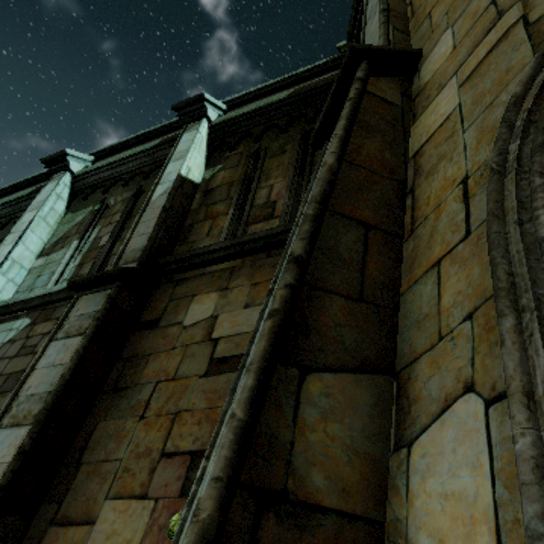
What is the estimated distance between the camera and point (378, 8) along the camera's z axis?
5.51 m

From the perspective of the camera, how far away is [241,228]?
23.4 feet

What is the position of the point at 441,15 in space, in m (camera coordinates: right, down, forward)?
(1.58, -2.36, 4.29)

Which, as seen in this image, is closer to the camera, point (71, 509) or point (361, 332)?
point (361, 332)

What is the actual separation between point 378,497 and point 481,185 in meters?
1.49

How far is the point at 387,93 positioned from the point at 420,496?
322 cm

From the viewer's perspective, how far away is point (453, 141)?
2.83 m

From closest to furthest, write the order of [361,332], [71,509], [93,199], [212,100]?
[361,332] < [71,509] < [212,100] < [93,199]

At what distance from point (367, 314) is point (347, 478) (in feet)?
2.69

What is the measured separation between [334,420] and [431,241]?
1.10m

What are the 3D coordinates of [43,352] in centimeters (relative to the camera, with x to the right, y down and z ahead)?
(-267, 94, 608)

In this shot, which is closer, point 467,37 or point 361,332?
point 361,332

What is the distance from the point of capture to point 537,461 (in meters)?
1.20

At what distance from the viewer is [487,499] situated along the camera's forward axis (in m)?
1.41

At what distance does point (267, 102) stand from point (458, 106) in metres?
6.36

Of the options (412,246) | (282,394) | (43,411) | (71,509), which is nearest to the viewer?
(282,394)

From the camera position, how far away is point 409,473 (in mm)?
1824

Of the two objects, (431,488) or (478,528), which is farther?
(431,488)

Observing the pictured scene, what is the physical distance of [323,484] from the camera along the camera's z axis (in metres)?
1.85

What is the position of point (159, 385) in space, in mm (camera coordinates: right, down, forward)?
(-1195, 1241, 5501)

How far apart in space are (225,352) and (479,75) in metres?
3.71

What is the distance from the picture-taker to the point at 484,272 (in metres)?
1.93

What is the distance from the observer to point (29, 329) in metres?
7.92
